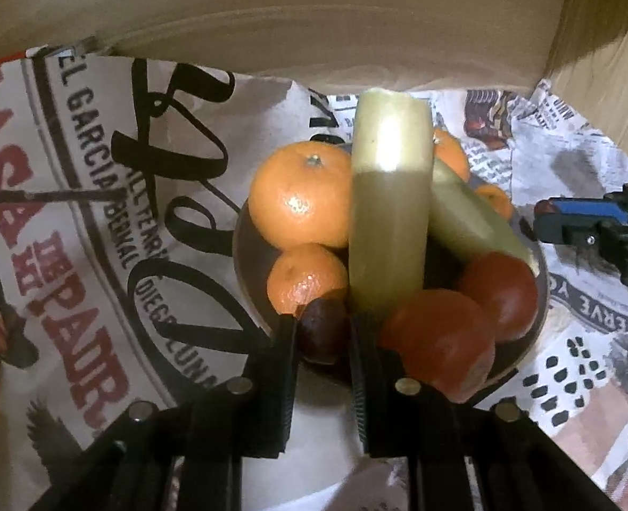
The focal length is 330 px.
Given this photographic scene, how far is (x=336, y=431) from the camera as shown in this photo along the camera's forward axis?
0.135m

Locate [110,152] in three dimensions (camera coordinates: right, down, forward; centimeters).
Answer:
(-9.6, -4.7, 12.7)

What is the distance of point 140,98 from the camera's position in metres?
0.127

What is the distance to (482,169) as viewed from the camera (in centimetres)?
27.7

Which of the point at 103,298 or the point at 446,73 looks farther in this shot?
the point at 446,73

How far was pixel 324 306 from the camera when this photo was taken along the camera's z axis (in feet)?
0.417

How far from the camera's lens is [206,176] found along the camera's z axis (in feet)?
0.641

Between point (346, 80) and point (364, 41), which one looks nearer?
point (364, 41)

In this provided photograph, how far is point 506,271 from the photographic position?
125 millimetres

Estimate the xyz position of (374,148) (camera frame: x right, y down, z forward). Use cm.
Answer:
(2.6, -4.5, 13.1)

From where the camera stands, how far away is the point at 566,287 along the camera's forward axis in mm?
182

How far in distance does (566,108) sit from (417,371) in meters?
0.432

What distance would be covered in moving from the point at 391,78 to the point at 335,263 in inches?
9.01

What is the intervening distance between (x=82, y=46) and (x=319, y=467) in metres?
0.278

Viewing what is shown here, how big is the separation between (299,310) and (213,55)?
201mm

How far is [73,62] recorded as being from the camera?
93 millimetres

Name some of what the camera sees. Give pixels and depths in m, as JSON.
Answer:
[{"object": "dark red grape", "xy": [323, 332], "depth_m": 0.120}, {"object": "large curved tan wall", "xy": [326, 2], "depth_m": 0.202}, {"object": "round plate", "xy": [521, 354], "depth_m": 0.133}]

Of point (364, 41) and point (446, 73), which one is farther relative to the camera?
point (446, 73)
